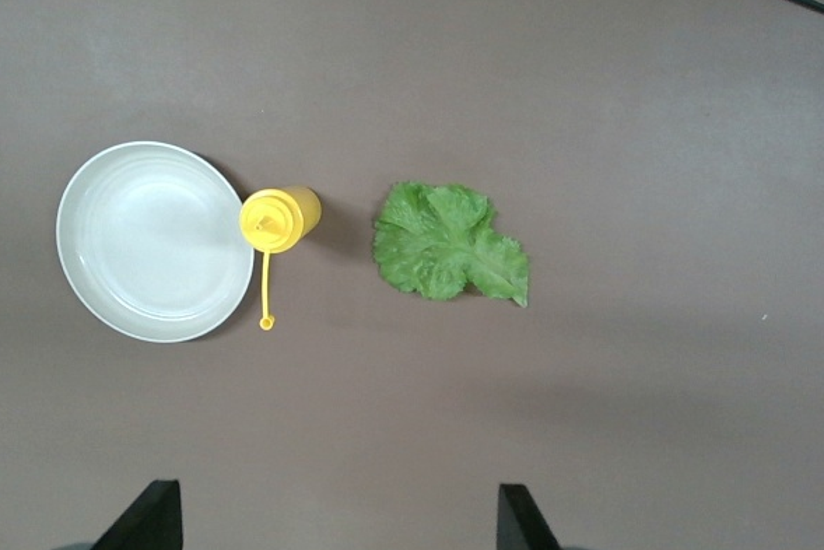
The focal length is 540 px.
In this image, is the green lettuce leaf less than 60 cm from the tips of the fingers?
Yes.
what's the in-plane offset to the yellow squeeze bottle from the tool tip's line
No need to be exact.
Roughly 6 cm to the left and 9 cm up.
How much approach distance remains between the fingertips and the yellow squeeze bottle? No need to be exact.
It's 24 cm.
